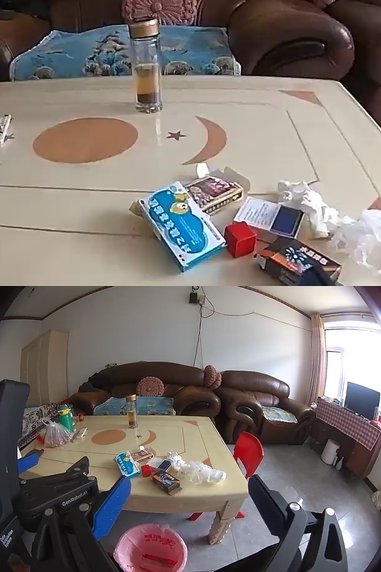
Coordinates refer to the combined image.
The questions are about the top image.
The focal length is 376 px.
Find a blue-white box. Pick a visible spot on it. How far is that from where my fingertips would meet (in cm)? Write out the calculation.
Where the fingertips would meet: pixel (147, 267), depth ≈ 13.1 cm
Blue-white box: pixel (182, 229), depth ≈ 44.5 cm
Ahead = object depth − fingertip depth = 44.5 − 13.1 = 31.4 cm
Right of the fingertips ≈ 4.1 cm
Down from the fingertips ≈ 3.7 cm
Total distance = √(ahead² + right² + down²) = √(31.4² + 4.1² + 3.7²) = 31.9 cm
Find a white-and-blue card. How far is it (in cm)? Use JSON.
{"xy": [270, 216], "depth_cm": 47.2}
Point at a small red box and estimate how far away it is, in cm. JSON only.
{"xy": [240, 238], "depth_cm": 43.3}
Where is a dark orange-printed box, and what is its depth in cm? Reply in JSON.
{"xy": [295, 262], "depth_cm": 38.8}
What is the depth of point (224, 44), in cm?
147.3
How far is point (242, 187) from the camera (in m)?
0.54
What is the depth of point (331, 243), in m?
0.43
